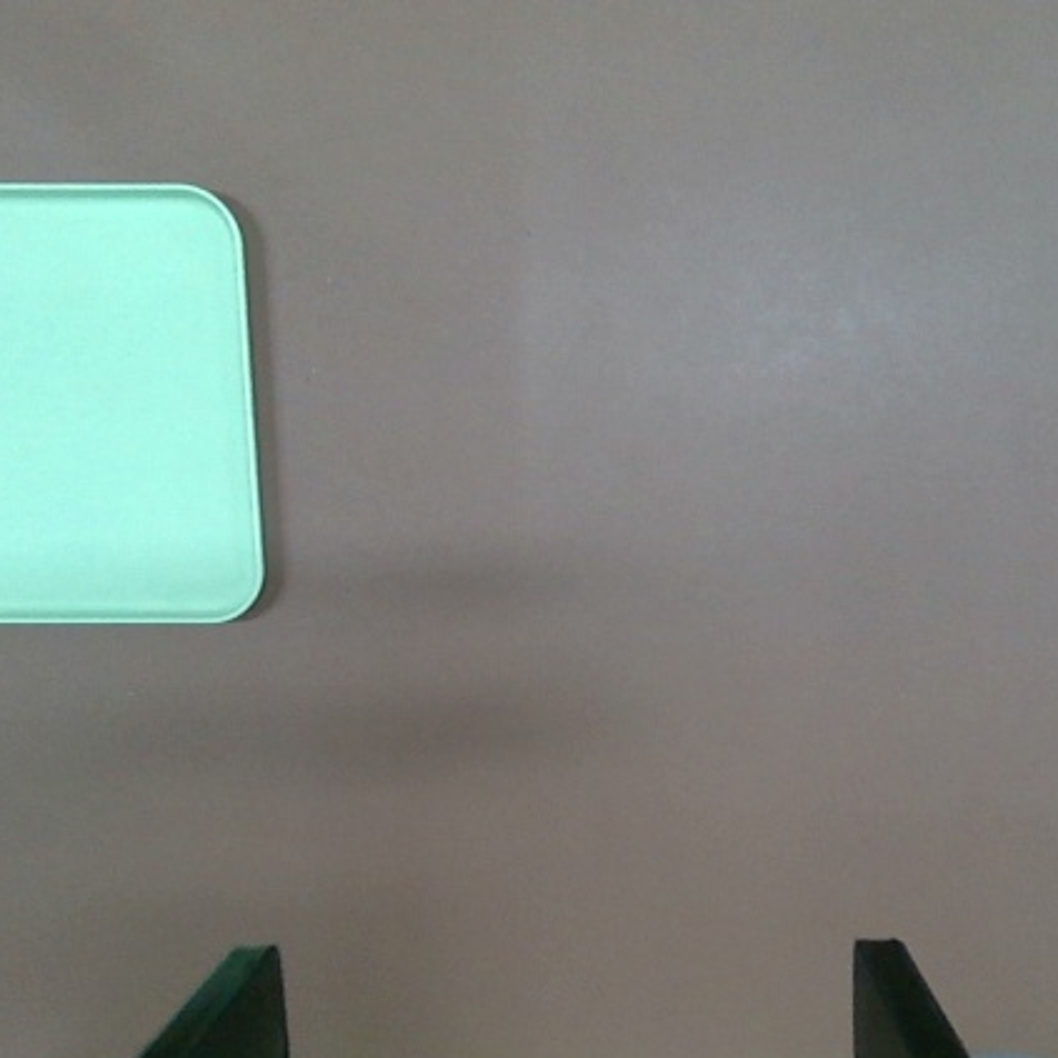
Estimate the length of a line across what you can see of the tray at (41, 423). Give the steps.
Actual size ≈ 26.8 cm
Edges: (45, 186), (45, 621)
Size in pixels = 621 - 186 = 435 px
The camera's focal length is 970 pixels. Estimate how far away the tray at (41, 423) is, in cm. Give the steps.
Depth = focal length * actual size / size in pixels = 970 * 26.8 / 435 = 59.8 cm
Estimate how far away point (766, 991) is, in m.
0.672
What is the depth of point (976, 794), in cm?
64.8
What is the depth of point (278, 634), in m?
0.627
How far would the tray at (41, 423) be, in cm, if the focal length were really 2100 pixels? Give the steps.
Depth = focal length * actual size / size in pixels = 2100 * 26.8 / 435 = 129.4 cm
